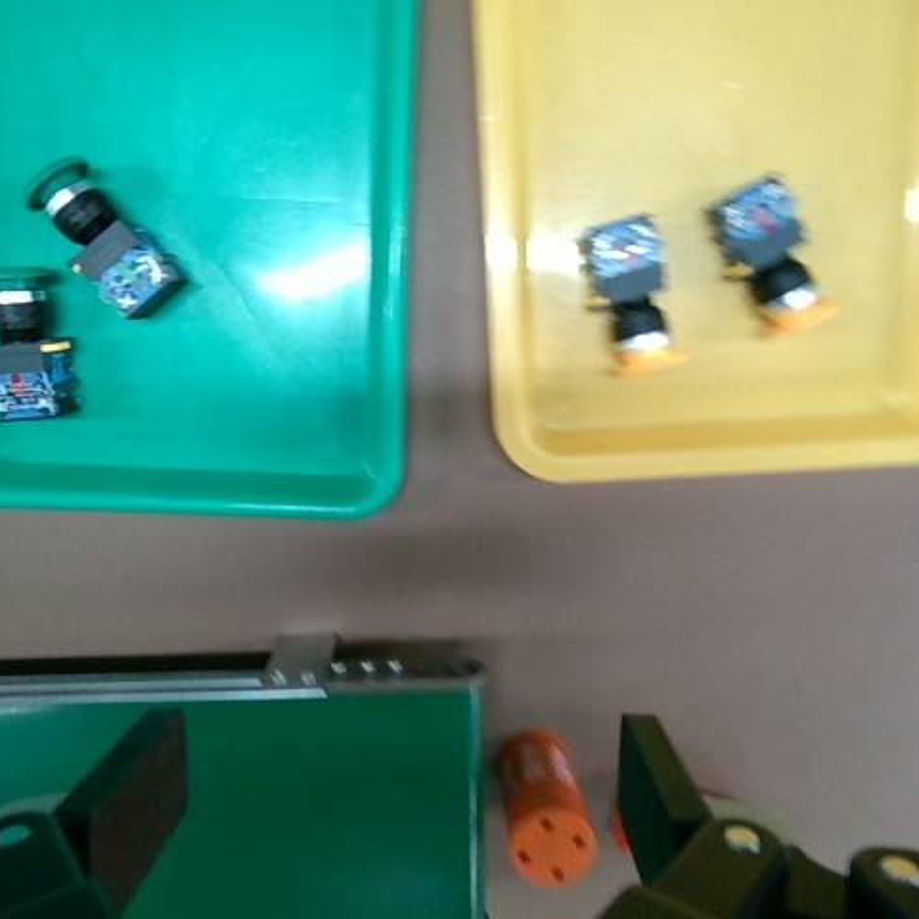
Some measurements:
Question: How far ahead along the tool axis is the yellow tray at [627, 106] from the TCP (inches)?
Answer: Estimated 9.8 in.

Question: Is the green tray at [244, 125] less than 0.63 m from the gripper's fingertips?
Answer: Yes.

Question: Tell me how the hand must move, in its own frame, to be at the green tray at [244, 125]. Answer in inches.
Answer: The gripper should go 3.9 in to the left, 8.2 in up and 9.8 in forward.

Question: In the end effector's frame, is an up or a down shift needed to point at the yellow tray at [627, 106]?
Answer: Shift up.

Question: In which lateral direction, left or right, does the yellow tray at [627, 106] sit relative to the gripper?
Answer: Right for the yellow tray at [627, 106].

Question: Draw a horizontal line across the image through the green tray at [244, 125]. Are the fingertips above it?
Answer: No.

